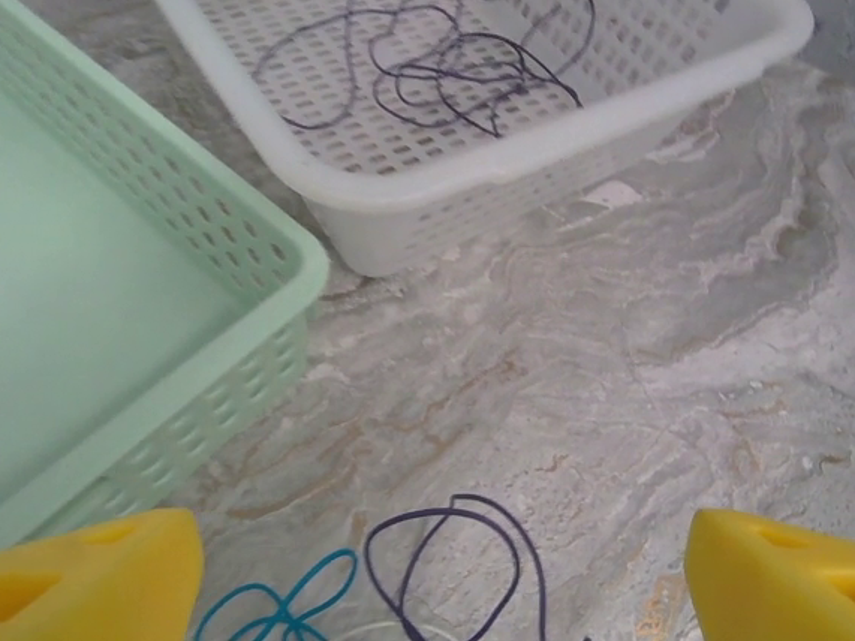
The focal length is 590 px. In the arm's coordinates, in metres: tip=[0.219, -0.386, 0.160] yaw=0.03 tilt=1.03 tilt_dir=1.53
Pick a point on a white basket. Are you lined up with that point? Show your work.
White basket: pixel (399, 192)
Where the gripper would land if lowered straight down: (395, 632)
Error right in the picture ≈ -0.009 m
Error up in the picture ≈ 0.110 m
Picture right, in the arm's axes = (cos(yaw), sin(yaw)) = (cos(0.03), sin(0.03)) = (1.000, 0.030)
Picture up, in the arm's axes = (-sin(yaw), cos(yaw)) = (-0.030, 1.000)
Move = error right × picture right + error up × picture up = -0.009 × (1.000, 0.030) + 0.110 × (-0.030, 1.000) = (-0.012, 0.110) m
Target = tip + move = (0.219, -0.386) + (-0.012, 0.110) = (0.207, -0.276) m
Distance to move = √((-0.012)² + 0.110²) = 0.111 m
Lined up (within 0.02 m)? 0.111 ≥ 0.02, so no
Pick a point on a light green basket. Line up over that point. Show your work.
Light green basket: pixel (132, 291)
Where the gripper would land if lowered straight down: (395, 632)
Error right in the picture ≈ -0.127 m
Error up in the picture ≈ 0.136 m
Picture right, in the arm's axes = (cos(yaw), sin(yaw)) = (cos(0.03), sin(0.03)) = (1.000, 0.030)
Picture up, in the arm's axes = (-sin(yaw), cos(yaw)) = (-0.030, 1.000)
Move = error right × picture right + error up × picture up = -0.127 × (1.000, 0.030) + 0.136 × (-0.030, 1.000) = (-0.131, 0.132) m
Target = tip + move = (0.219, -0.386) + (-0.131, 0.132) = (0.088, -0.254) m
Distance to move = √((-0.131)² + 0.132²) = 0.186 m
Lined up before moving (within 0.02 m)? 0.186 ≥ 0.02, so no
